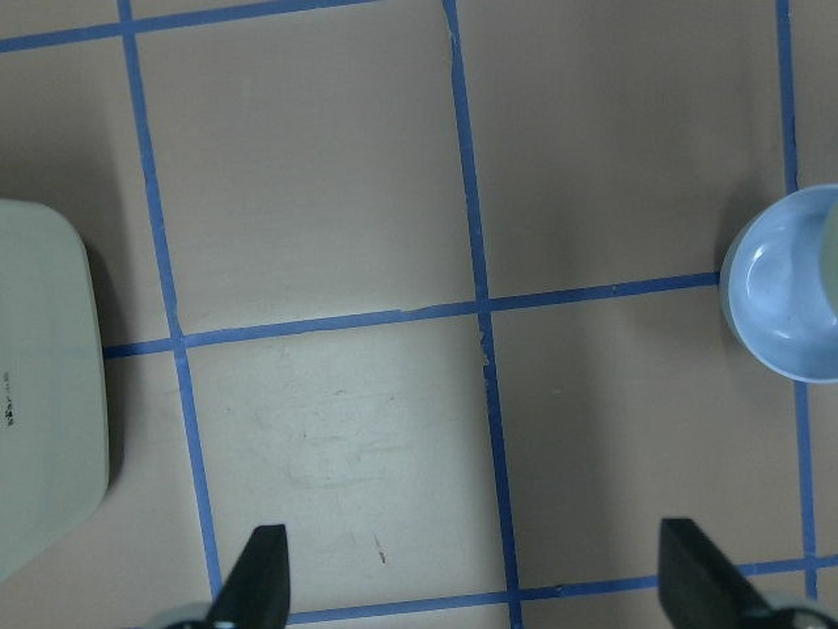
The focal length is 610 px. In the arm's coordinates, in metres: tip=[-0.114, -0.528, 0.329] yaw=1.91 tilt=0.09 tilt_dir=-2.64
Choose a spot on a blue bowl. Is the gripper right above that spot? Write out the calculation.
Blue bowl: at (775, 304)
Going straight down, the gripper lands at: (448, 379)
Offset right in the image ≈ 0.254 m
Offset up in the image ≈ 0.052 m
Image right, in the arm's axes = (cos(yaw), sin(yaw)) = (cos(1.91), sin(1.91)) = (-0.333, 0.943)
Image up, in the arm's axes = (-sin(yaw), cos(yaw)) = (-0.943, -0.333)
Move = offset right * image right + offset up * image up = 0.254 * (-0.333, 0.943) + 0.052 * (-0.943, -0.333) = (-0.134, 0.222) m
Target = tip + move = (-0.114, -0.528) + (-0.134, 0.222) = (-0.248, -0.306) m
Distance to move = sqrt((-0.134)^2 + 0.222^2) = 0.259 m
Lined up (within 0.02 m)? 0.259 >= 0.02, so no
